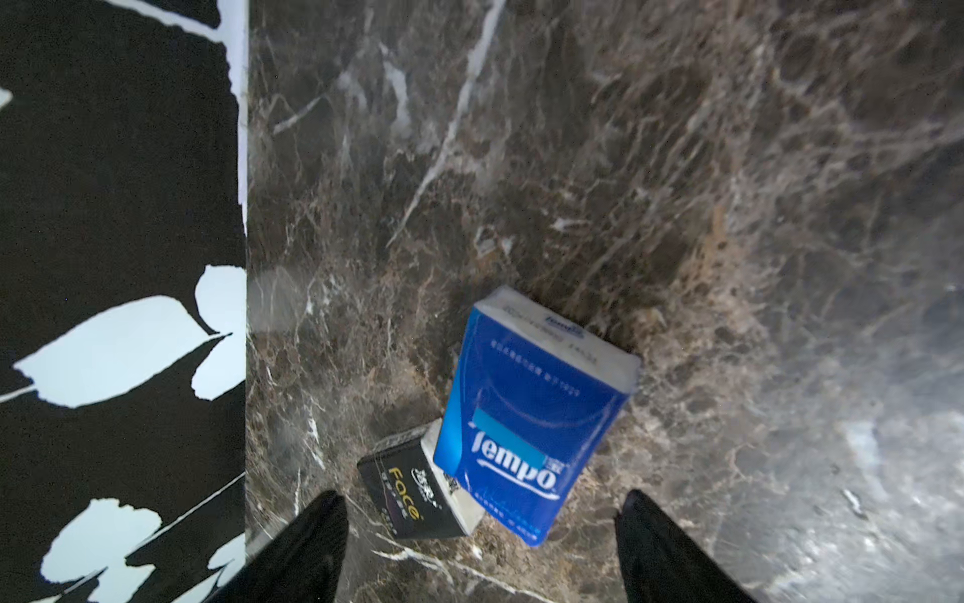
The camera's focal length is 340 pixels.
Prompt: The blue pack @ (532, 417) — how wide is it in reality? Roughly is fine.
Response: 5 centimetres

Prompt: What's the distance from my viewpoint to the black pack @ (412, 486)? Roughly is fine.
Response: 17 centimetres

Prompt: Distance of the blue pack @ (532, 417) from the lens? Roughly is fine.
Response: 11 centimetres

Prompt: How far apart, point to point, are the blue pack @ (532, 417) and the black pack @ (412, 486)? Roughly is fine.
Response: 9 centimetres

